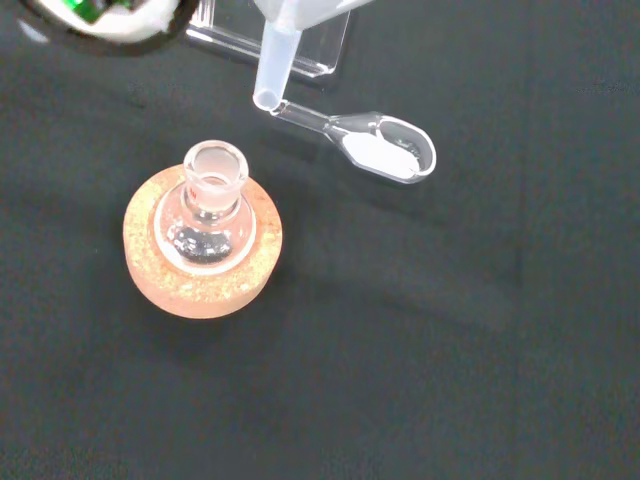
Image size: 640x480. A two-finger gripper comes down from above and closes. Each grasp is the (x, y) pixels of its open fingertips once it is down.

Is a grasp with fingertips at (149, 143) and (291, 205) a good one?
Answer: Yes

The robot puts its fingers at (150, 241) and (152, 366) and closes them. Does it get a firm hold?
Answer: No

